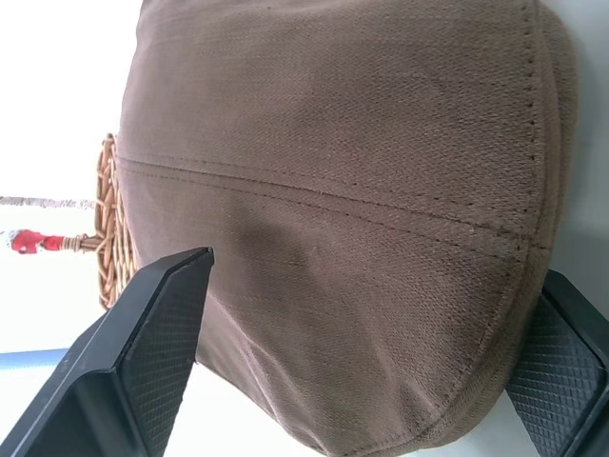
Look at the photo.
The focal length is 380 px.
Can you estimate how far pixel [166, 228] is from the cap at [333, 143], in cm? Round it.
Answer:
8 cm
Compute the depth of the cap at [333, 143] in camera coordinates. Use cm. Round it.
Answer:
8 cm
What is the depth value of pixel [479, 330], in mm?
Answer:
67 mm
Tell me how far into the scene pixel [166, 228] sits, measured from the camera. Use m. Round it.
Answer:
0.14 m
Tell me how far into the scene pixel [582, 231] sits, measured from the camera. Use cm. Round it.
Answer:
7 cm
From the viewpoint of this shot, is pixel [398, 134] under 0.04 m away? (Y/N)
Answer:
N
